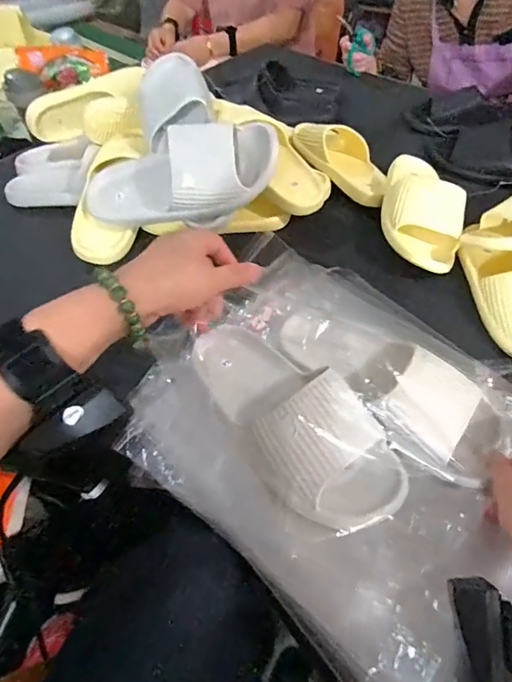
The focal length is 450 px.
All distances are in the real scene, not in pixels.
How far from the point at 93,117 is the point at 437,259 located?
57.2cm

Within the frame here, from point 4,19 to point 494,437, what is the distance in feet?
5.295

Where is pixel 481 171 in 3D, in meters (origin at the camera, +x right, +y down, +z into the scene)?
(0.389, -0.293, 0.745)

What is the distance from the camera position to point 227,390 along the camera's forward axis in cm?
50.2

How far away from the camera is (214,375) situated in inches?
20.32

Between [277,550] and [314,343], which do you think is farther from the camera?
[314,343]

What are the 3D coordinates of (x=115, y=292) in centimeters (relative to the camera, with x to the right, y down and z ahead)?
(-9.9, -3.5, 32.8)

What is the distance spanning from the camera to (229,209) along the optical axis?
0.624 m

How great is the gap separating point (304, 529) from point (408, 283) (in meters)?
0.391

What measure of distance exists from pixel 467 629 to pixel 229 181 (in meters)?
0.534

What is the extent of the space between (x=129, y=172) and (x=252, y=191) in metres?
0.186

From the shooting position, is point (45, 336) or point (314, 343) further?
point (314, 343)

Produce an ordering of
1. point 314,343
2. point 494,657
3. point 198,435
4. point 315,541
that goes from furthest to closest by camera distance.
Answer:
1. point 314,343
2. point 198,435
3. point 315,541
4. point 494,657

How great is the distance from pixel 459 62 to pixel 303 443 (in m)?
1.068

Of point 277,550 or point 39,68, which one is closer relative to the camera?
point 277,550

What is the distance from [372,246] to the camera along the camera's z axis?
68.6 centimetres

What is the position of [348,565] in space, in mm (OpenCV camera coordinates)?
(77, 185, 380)

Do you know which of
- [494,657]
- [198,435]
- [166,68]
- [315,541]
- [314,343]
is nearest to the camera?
[494,657]

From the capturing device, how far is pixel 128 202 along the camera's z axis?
67.3 centimetres

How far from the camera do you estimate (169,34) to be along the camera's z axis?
1.352 metres

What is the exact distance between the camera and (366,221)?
0.702 metres

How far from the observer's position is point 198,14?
1480 millimetres

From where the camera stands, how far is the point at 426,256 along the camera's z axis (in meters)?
0.595
